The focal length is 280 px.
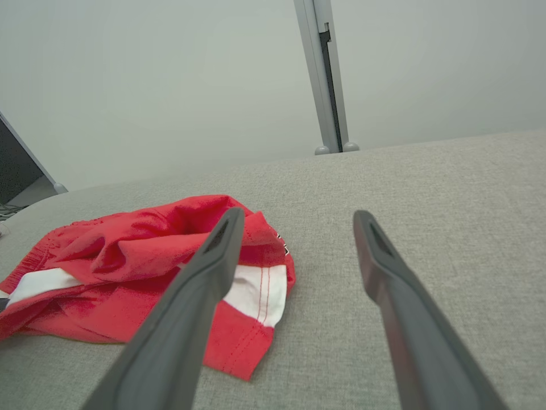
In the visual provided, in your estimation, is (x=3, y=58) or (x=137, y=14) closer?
(x=137, y=14)

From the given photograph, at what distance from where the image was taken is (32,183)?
1933 millimetres

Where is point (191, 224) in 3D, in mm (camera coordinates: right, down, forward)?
(-68, 17, 244)

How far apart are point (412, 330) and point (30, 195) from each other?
2.286 metres

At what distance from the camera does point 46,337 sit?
250 millimetres

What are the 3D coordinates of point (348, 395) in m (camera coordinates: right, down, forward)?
(0.041, 0.105, 0.149)

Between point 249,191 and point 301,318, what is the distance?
0.192 meters

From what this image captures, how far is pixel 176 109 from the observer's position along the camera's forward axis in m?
0.744

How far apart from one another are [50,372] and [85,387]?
43mm

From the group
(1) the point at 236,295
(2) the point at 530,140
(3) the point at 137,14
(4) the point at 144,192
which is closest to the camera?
(1) the point at 236,295

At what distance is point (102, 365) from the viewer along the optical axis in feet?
0.693

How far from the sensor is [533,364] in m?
0.129

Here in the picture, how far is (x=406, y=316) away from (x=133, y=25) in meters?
0.798

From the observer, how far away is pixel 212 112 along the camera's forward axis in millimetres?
719

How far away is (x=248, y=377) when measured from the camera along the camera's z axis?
0.164 metres

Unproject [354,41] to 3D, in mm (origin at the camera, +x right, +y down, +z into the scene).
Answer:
(162, -326, 534)

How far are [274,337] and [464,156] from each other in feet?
0.929

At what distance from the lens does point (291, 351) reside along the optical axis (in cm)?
17.6

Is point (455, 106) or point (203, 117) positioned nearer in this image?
point (455, 106)

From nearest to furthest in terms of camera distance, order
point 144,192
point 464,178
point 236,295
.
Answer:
point 236,295 < point 464,178 < point 144,192

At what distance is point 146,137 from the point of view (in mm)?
826

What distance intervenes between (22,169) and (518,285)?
247.9 centimetres
